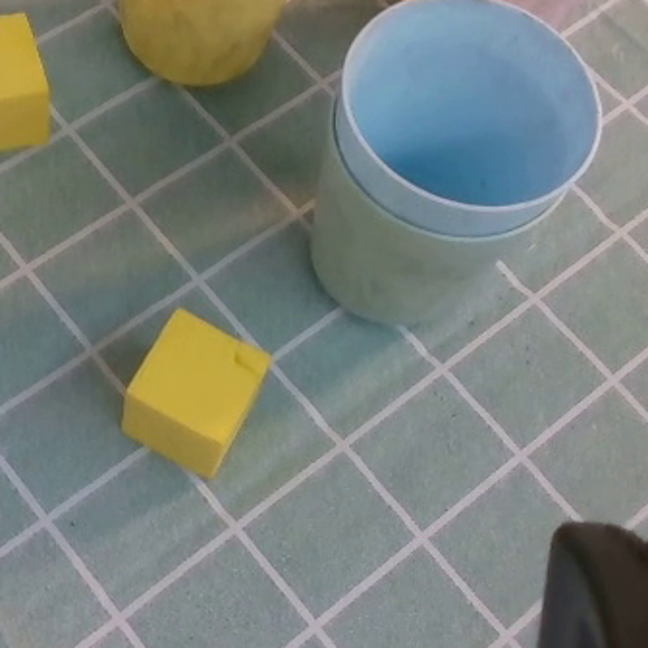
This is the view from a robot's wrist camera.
How far back from the lens is the blue cup? No need to be exact.
Answer:
around 0.39 m
I'm about to grab the blue cup. How wide is it? No need to be exact.
Answer:
around 0.08 m
